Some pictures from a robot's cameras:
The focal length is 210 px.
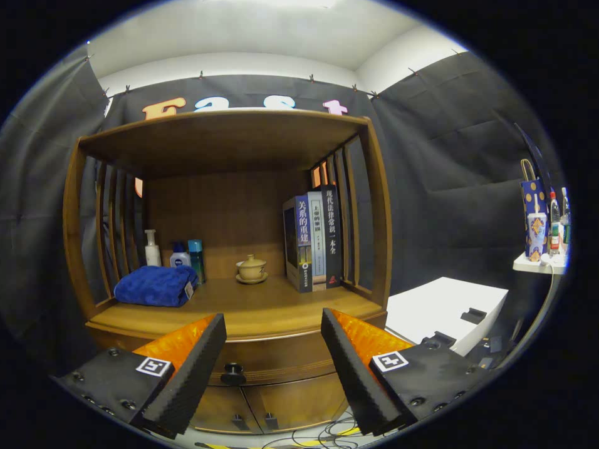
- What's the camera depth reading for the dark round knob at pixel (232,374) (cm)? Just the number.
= 22.2
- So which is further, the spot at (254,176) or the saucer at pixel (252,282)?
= spot at (254,176)
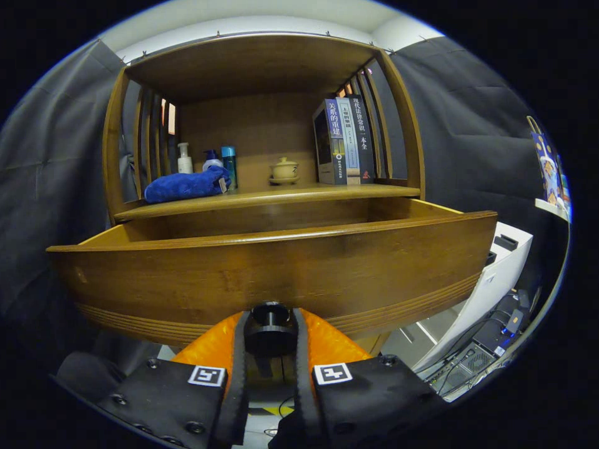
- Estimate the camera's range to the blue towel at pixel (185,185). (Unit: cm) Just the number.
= 36.6
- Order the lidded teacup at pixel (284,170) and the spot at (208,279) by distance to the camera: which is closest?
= spot at (208,279)
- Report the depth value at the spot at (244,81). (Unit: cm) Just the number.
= 44.8
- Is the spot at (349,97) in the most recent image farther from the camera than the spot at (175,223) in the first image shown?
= no
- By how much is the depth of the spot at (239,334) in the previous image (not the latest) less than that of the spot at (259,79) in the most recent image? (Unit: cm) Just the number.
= 18.7
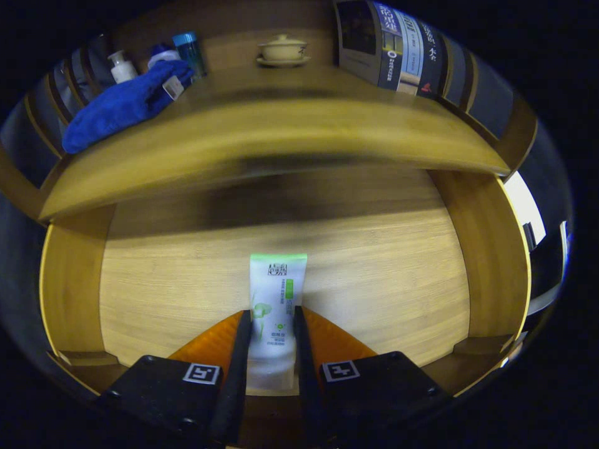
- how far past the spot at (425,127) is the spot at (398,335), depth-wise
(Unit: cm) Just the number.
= 2.8
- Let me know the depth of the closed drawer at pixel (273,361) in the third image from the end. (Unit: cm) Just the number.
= 26.3
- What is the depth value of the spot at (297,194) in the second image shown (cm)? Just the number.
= 29.4
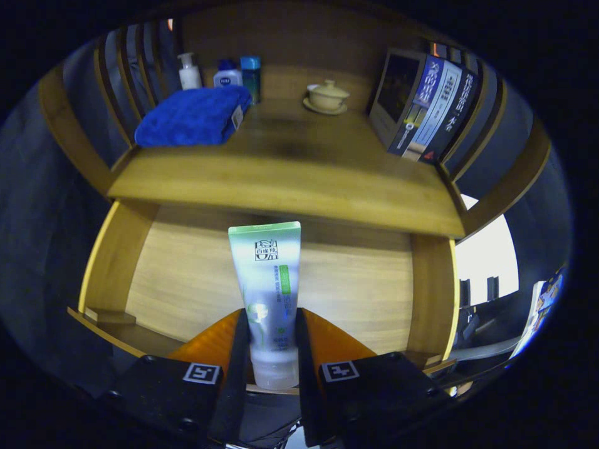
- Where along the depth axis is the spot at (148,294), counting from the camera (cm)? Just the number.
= 25.5
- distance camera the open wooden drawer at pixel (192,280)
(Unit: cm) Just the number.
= 28.3
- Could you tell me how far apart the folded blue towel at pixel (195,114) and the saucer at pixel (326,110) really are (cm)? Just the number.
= 24.5
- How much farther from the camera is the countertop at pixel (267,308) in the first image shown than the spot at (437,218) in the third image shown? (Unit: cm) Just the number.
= 12.5
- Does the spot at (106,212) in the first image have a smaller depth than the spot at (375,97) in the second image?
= yes
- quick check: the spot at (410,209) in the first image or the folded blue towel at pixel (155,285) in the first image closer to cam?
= folded blue towel at pixel (155,285) in the first image
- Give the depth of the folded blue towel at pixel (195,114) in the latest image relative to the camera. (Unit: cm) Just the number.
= 23.1
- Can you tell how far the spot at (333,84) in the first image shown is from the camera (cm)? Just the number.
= 111.3
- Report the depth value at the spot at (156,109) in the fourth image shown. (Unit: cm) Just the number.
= 22.9
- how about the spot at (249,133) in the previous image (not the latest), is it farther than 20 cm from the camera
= no
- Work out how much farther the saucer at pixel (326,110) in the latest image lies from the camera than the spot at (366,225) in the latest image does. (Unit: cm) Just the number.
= 11.2
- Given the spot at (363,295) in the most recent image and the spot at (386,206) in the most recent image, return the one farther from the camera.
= spot at (363,295) in the most recent image
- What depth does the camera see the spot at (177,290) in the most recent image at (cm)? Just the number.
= 26.9
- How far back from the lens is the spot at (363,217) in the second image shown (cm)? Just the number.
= 47.9
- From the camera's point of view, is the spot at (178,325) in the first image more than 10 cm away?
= yes
